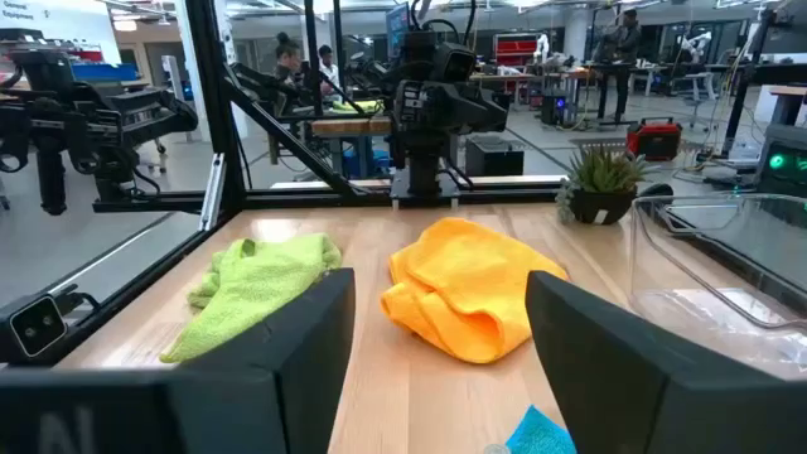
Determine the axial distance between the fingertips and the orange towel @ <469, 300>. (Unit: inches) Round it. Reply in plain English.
Looking down the gripper's axis, the fingertips are behind the orange towel @ <469, 300> by 11 in.

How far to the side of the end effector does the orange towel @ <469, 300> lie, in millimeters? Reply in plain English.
Seen from the wrist camera, the orange towel @ <469, 300> is offset from the fingertips by 56 mm to the right.

